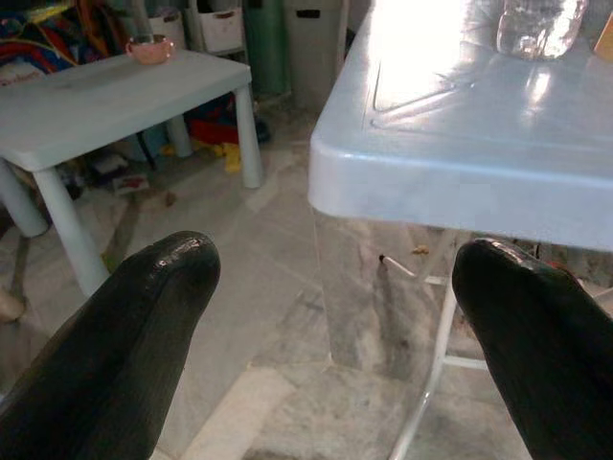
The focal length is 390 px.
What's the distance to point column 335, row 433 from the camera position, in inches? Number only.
31.5
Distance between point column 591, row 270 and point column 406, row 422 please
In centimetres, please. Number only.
74.0
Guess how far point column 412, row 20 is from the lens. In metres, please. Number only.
0.462
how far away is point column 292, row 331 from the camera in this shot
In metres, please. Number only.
0.979
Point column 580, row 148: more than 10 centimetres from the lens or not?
yes
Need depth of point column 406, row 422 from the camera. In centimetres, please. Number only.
76.3
